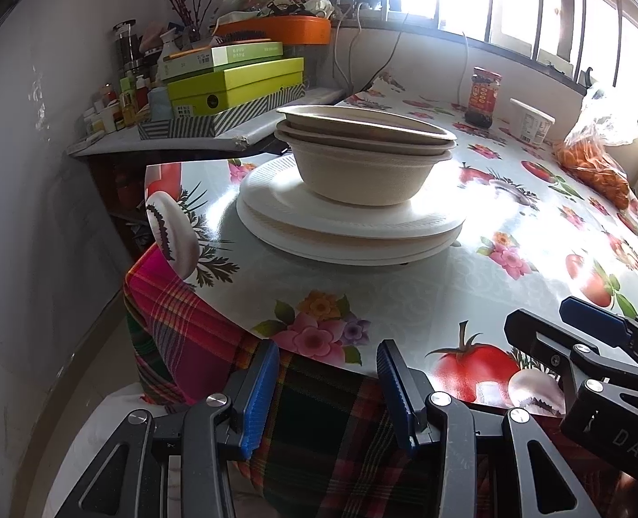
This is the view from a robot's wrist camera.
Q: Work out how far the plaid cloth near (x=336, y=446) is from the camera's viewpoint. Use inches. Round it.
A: It's 5 inches away.
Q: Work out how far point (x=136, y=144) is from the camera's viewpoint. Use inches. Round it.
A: It's 18 inches away.
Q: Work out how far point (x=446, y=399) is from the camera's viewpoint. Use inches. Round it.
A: It's 3 inches away.
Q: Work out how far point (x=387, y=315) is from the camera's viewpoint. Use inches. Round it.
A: It's 6 inches away.
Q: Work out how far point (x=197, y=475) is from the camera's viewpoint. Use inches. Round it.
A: It's 2 inches away.
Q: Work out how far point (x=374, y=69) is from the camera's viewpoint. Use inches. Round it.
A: It's 25 inches away.
